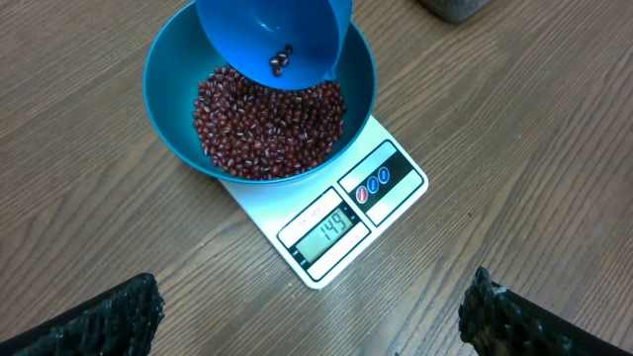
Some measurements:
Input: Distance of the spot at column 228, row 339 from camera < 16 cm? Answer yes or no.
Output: No.
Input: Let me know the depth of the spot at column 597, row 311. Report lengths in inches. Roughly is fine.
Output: Roughly 12 in.
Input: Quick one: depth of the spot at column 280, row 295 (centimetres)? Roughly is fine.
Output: Roughly 28 cm.
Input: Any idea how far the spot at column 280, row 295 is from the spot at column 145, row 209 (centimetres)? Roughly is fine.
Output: Roughly 15 cm.
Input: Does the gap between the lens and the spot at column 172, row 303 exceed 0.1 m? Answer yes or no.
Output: Yes.
